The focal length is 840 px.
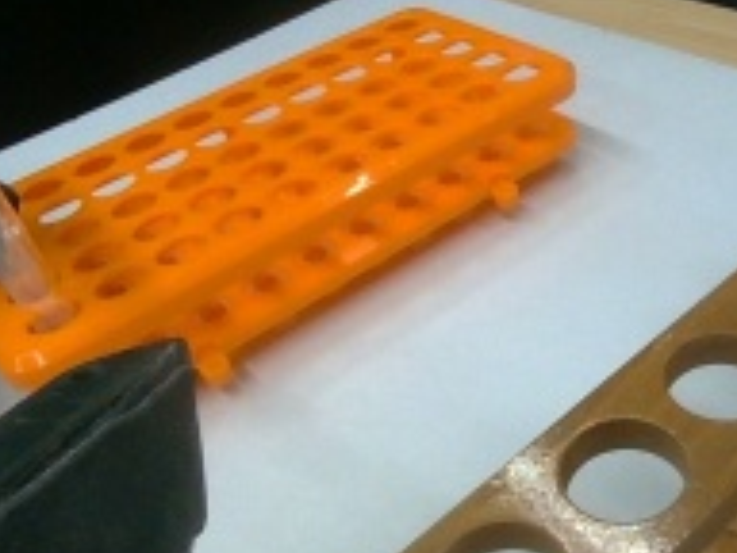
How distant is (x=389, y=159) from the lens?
0.322 metres

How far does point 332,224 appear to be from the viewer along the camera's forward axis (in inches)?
12.31

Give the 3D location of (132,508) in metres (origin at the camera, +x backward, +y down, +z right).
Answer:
(-0.076, 0.020, -0.020)

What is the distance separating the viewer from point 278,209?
310mm

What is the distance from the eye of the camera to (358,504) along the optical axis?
0.259m

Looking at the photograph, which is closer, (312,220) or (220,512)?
(220,512)

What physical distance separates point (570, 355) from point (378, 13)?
0.354 meters

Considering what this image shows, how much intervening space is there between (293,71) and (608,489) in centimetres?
25.3

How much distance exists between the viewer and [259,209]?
315 millimetres

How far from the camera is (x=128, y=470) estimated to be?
0.248 ft

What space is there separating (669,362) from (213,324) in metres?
0.191

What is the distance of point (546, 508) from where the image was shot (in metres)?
0.140

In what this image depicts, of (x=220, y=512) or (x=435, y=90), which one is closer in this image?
(x=220, y=512)

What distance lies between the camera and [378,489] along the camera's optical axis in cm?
26.1

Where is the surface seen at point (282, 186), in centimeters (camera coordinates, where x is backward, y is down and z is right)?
(-32.5, -3.3, -3.0)

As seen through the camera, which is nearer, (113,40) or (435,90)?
(435,90)

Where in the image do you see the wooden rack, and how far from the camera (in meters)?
(708, 458), 0.138 meters

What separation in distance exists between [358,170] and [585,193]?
0.337 feet
